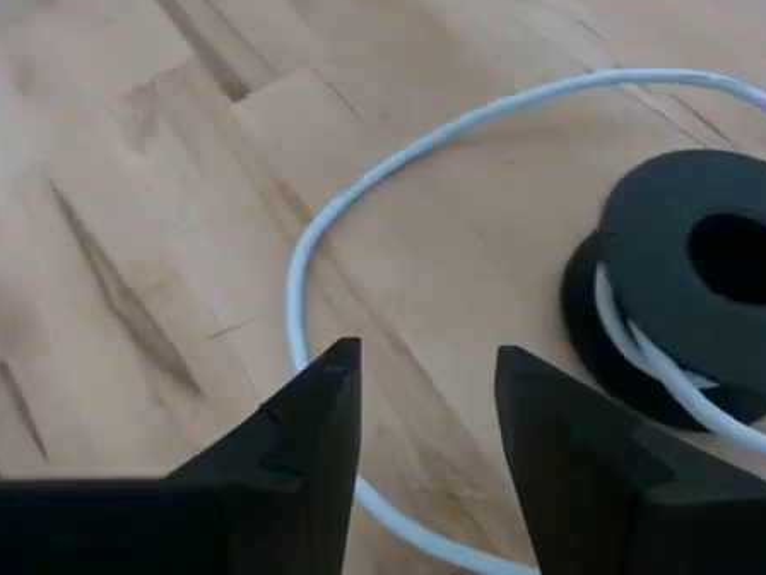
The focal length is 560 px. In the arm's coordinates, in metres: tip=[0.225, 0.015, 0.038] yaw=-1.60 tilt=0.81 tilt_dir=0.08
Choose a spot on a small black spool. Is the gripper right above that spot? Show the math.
Small black spool: at (751, 281)
Going straight down, the gripper lands at: (439, 414)
Offset right in the picture ≈ 0.080 m
Offset up in the picture ≈ 0.026 m
Picture right, in the arm's axes = (cos(yaw), sin(yaw)) = (cos(-1.60), sin(-1.60)) = (-0.029, -1.000)
Picture up, in the arm's axes = (-sin(yaw), cos(yaw)) = (1.000, -0.029)
Move = offset right · picture right + offset up · picture up = 0.080 · (-0.029, -1.000) + 0.026 · (1.000, -0.029) = (0.024, -0.081) m
Goal = tip + move = (0.225, 0.015) + (0.024, -0.081) = (0.249, -0.066) m
Length of the move = √(0.024² + (-0.081)²) = 0.084 m
Lined up (within 0.02 m)? 0.084 ≥ 0.02, so no
